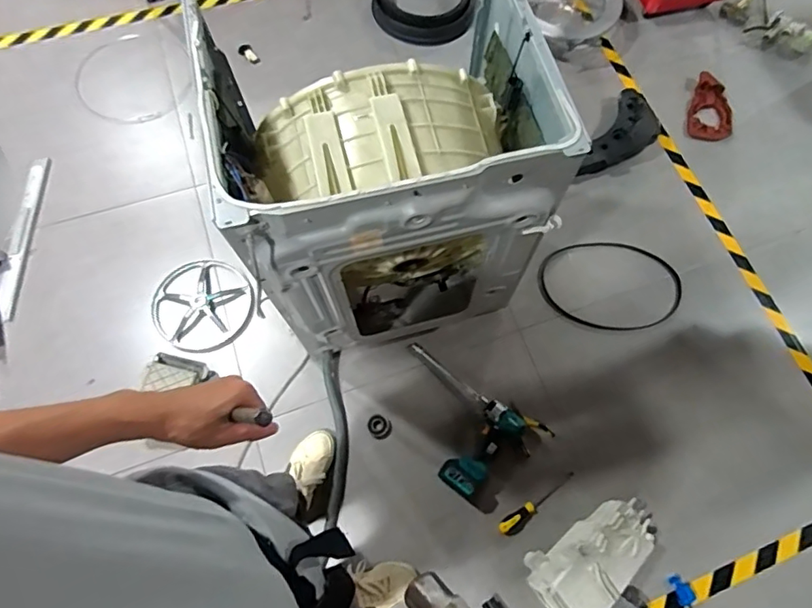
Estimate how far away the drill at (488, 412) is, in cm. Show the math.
Edge pixels: (408, 345), (524, 447)
Real span parallel to the image plane ≈ 41.6 cm
Apparent span = sqrt((524 - 408)^2 + (447 - 345)^2) = 154 px
Focal length ≈ 520 px
Distance = focal length * real span / apparent span = 520 * 41.6 / 154 = 140.5 cm
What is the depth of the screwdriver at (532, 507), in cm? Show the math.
Edge pixels: (497, 528), (573, 476)
Real span parallel to the image plane ≈ 24.5 cm
Apparent span = sqrt((573 - 497)^2 + (528 - 476)^2) = 92 px
Distance = focal length * real span / apparent span = 520 * 24.5 / 92 = 138.5 cm
